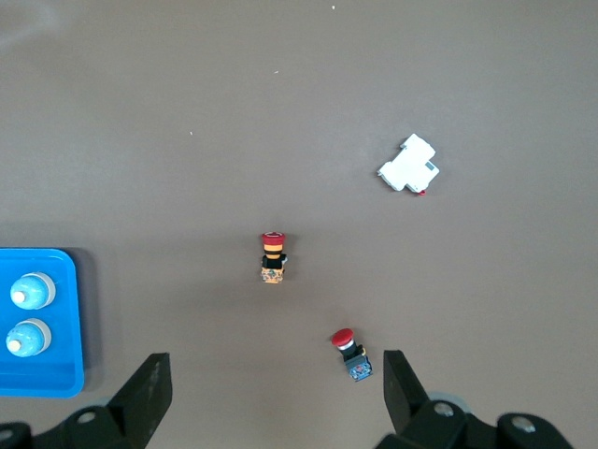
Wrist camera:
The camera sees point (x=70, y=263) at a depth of 0.592 metres.
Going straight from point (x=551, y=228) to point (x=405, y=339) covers 0.284 metres.
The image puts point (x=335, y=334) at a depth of 0.600 metres.
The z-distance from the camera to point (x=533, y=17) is 0.523 metres.
